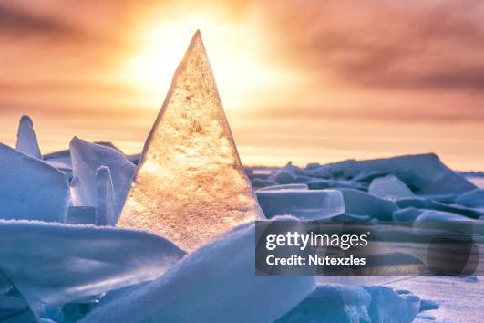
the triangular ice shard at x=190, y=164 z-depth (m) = 2.52
